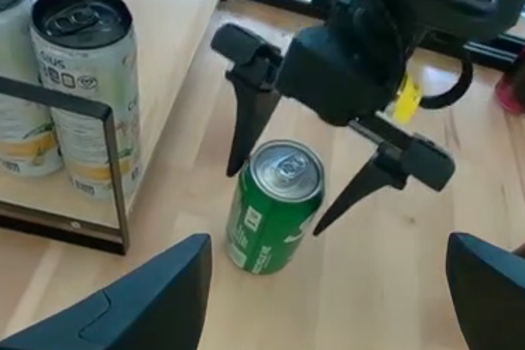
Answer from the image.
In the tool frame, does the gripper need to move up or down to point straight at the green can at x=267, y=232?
down
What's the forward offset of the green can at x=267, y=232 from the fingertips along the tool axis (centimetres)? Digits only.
20.5
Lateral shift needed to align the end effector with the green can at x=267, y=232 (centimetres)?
2.2 left
